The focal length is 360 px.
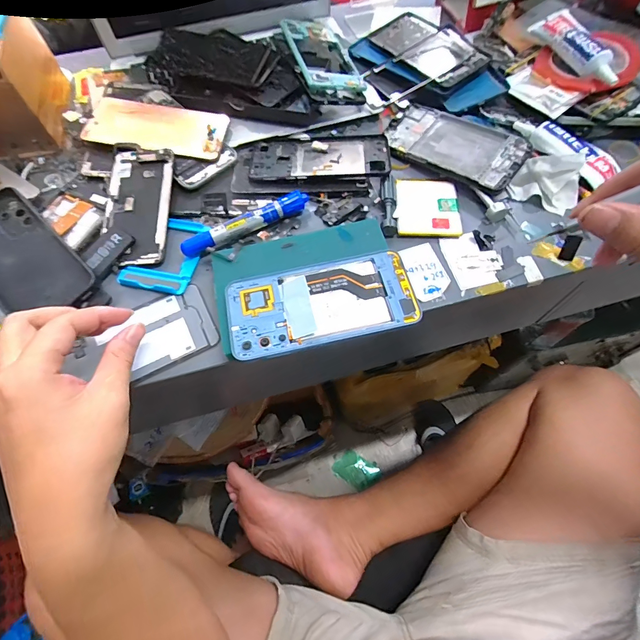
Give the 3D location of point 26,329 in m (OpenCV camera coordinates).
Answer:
(-0.206, 0.007, 0.252)

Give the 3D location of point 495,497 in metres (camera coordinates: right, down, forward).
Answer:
(0.235, 0.237, 0.479)

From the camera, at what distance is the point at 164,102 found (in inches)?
17.01

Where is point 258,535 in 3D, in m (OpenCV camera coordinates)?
(-0.092, 0.323, 0.539)

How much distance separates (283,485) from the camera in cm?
93.9

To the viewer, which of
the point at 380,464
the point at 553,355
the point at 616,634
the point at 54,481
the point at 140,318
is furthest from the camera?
the point at 380,464

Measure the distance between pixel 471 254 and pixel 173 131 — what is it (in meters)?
0.36

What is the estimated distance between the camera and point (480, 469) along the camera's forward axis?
485mm

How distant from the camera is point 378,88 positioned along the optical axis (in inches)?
17.92

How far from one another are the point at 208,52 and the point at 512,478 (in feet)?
2.22

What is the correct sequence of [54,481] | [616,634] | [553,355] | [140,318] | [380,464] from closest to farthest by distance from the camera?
[54,481] → [140,318] → [616,634] → [553,355] → [380,464]

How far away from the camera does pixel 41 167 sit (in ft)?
1.37

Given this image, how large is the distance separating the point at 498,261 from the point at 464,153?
0.13 metres

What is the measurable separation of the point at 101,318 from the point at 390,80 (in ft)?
1.44

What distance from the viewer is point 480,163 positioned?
14.85 inches

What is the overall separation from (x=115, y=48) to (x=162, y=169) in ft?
0.86

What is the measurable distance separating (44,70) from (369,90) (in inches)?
15.58

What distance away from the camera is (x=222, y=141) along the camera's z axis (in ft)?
1.35

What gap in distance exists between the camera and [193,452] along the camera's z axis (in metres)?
0.69

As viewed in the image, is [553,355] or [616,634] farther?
[553,355]

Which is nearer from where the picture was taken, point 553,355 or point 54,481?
point 54,481

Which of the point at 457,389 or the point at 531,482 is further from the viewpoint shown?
the point at 457,389

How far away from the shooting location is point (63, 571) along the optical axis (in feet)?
0.73
